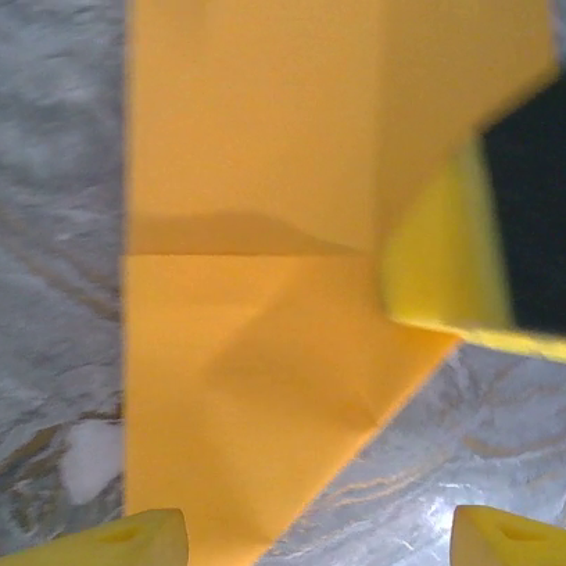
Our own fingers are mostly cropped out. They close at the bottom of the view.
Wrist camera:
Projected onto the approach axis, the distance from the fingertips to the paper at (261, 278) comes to 6 centimeters.
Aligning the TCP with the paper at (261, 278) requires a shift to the left.
